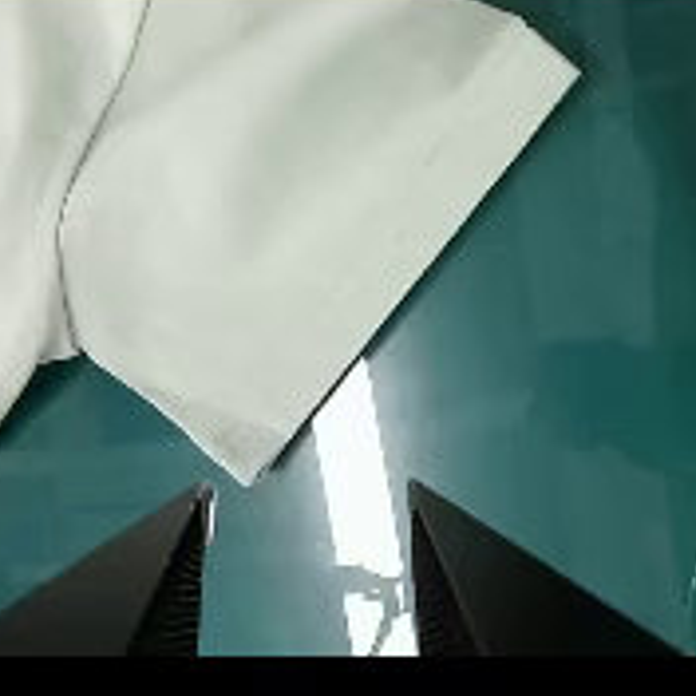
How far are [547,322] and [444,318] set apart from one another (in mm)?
34

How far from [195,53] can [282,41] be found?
3.7 cm

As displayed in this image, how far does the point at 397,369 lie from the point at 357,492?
4.8cm

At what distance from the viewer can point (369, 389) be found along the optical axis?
32.7cm

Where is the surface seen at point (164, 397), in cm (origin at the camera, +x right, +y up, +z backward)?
(-7.1, -1.9, -34.6)

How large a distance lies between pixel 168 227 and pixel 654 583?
8.14 inches

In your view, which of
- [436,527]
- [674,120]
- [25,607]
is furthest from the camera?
[674,120]

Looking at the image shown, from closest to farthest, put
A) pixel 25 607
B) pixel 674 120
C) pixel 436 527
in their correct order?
pixel 25 607 < pixel 436 527 < pixel 674 120

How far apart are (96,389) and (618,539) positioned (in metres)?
0.206

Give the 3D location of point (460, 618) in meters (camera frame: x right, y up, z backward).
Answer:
(0.017, -0.041, -0.139)

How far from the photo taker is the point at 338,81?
1.008 ft

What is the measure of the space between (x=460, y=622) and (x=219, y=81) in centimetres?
23.4

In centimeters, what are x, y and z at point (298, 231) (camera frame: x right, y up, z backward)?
(-1.7, 4.1, -31.8)

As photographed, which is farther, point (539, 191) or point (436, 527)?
point (539, 191)

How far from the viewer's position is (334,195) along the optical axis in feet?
1.029

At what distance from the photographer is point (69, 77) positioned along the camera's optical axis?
1.116ft

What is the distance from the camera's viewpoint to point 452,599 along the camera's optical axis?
0.473 feet

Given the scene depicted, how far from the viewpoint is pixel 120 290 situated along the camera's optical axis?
343 millimetres

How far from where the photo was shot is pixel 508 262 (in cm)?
30.9

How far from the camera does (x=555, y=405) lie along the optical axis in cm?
30.9

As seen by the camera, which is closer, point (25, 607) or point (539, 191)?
point (25, 607)

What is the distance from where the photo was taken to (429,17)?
0.981ft

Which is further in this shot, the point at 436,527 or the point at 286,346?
the point at 286,346
